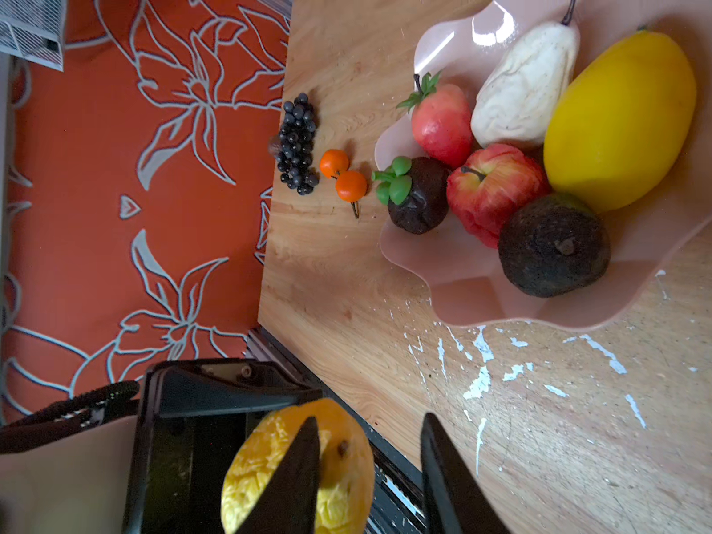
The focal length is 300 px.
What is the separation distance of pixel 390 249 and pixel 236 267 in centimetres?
55.1

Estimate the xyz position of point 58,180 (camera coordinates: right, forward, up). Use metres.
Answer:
(-0.507, 0.534, 0.139)

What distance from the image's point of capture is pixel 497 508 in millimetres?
260

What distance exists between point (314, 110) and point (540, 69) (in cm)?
45.2

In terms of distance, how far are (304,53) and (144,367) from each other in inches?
27.29

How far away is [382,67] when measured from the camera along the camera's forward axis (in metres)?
0.407

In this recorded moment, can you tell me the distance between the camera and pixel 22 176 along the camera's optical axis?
50.7 centimetres

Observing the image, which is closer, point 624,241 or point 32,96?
point 624,241

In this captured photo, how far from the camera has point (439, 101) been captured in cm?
23.0

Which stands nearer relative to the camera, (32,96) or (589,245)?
(589,245)

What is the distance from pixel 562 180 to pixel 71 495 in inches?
10.95

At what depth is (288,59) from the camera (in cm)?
66.4

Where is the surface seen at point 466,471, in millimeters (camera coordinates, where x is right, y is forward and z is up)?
(26, 71, -45)

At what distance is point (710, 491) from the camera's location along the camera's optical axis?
164 mm

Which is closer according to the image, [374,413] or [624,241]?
[624,241]

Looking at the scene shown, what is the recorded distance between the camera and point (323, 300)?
0.502m

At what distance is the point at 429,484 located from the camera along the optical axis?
82 millimetres

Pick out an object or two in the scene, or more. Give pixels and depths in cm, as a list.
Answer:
- avocado (554, 245): 14.3 cm
- bowl (463, 281): 25.3 cm
